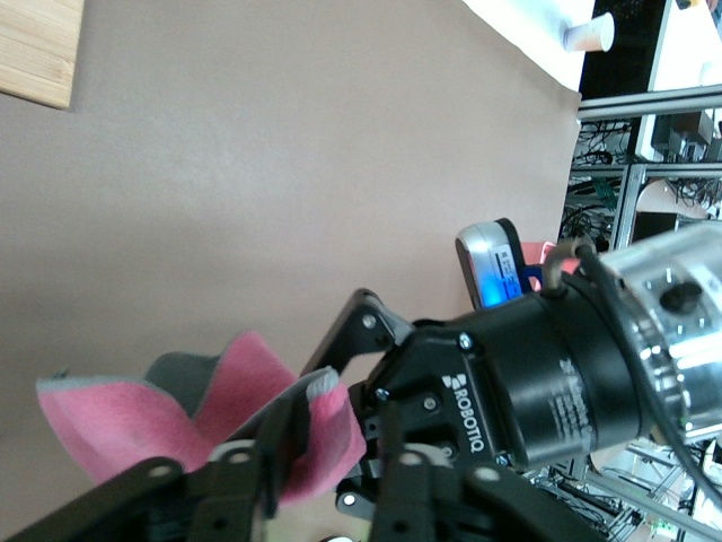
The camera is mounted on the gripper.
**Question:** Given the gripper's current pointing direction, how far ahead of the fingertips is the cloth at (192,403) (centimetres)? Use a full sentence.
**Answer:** The cloth at (192,403) lies ahead of the gripper tips, along the gripper axis, by 2 cm.

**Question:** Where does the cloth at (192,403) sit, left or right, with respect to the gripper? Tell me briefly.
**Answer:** The cloth at (192,403) is positioned to the gripper's left.

